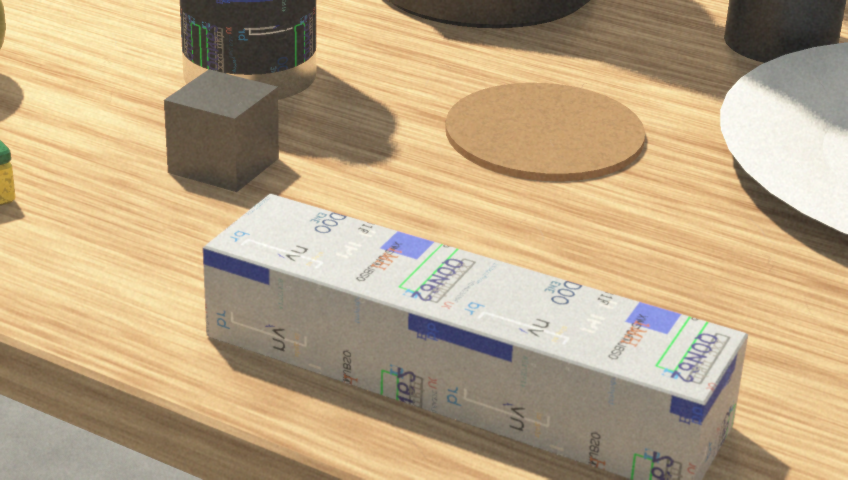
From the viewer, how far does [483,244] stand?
2.232ft

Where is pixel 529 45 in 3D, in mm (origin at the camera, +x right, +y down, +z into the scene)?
(56, -102, 856)

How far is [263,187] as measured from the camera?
71.6cm

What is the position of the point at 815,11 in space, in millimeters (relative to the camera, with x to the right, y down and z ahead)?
(200, -117, 830)

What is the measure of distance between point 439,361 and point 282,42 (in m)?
0.261

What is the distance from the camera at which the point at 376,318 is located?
0.571 meters

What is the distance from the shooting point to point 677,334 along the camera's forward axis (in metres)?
0.555

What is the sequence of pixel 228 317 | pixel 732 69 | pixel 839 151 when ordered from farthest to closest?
1. pixel 732 69
2. pixel 839 151
3. pixel 228 317

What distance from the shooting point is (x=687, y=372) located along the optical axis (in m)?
0.536

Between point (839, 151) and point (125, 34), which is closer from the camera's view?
point (839, 151)

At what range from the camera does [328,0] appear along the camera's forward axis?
2.950ft

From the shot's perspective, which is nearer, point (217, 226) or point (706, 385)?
point (706, 385)

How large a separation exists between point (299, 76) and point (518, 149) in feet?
0.396

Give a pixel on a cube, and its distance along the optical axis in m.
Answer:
(222, 130), 0.699 m

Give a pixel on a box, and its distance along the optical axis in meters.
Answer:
[477,339], 0.554 meters

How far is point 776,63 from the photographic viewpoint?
0.811 metres

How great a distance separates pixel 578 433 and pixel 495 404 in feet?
0.102

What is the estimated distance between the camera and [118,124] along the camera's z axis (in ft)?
2.503

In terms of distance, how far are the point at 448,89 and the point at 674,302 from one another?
20.8 cm
